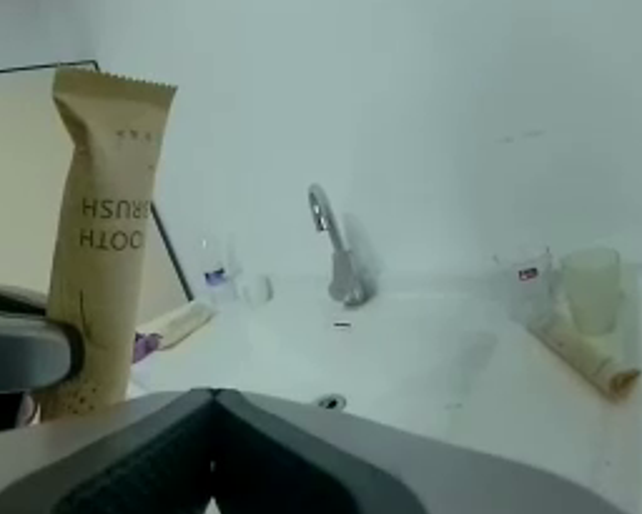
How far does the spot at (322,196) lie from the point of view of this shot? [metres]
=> about 0.675 metres
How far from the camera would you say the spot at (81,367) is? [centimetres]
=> about 12.6 centimetres
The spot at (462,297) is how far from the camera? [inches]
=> about 27.2 inches
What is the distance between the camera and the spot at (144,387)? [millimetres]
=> about 716 millimetres
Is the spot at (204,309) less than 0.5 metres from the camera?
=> nope
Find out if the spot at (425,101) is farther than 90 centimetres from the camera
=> nope
